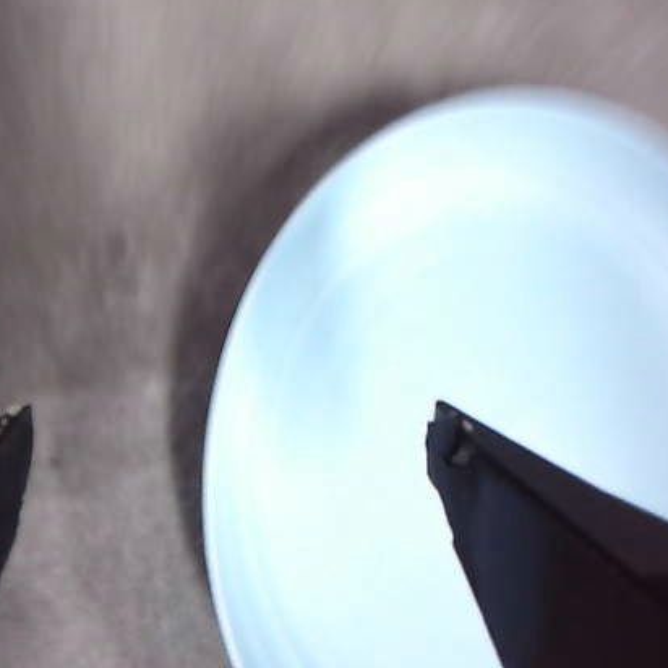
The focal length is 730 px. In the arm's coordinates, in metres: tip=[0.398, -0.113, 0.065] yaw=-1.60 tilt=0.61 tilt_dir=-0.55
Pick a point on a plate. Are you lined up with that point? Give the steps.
Plate: pixel (479, 378)
Where the gripper would land, going straight down: (157, 422)
Error right in the picture ≈ 0.095 m
Error up in the picture ≈ 0.012 m
Picture right, in the arm's axes = (cos(yaw), sin(yaw)) = (cos(-1.60), sin(-1.60)) = (-0.029, -1.000)
Picture up, in the arm's axes = (-sin(yaw), cos(yaw)) = (1.000, -0.029)
Move = error right × picture right + error up × picture up = 0.095 × (-0.029, -1.000) + 0.012 × (1.000, -0.029) = (0.009, -0.095) m
Goal = tip + move = (0.398, -0.113) + (0.009, -0.095) = (0.407, -0.208) m
Distance to move = √(0.009² + (-0.095)²) = 0.095 m
Lined up (within 0.02 m)? 0.095 ≥ 0.02, so no
